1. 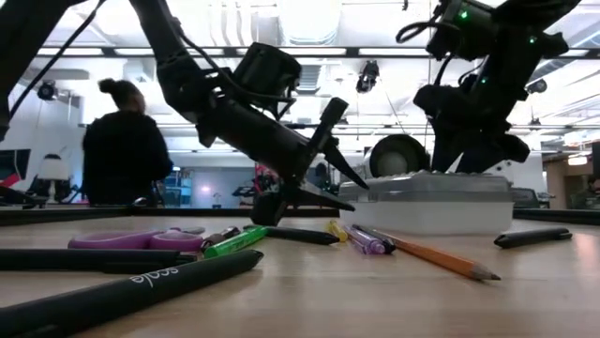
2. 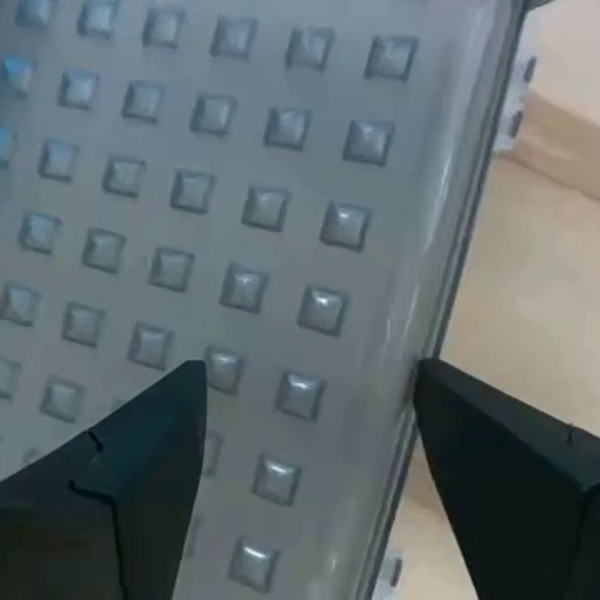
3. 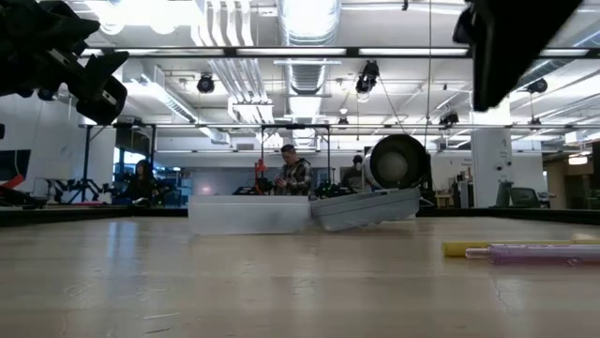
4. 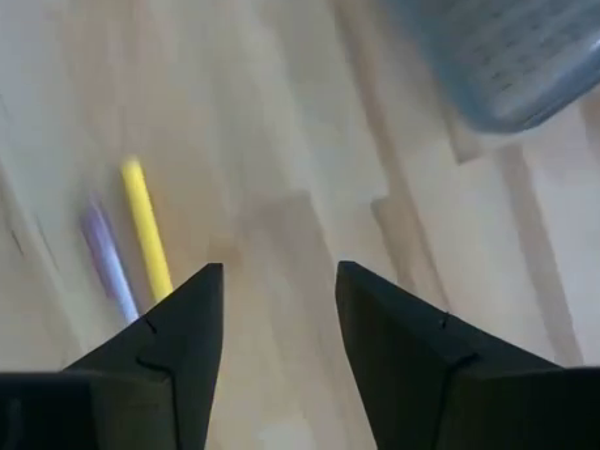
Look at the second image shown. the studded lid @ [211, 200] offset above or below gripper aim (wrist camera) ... Up: 3.4 centimetres.
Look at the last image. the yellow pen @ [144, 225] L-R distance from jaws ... Left: 6.2 centimetres.
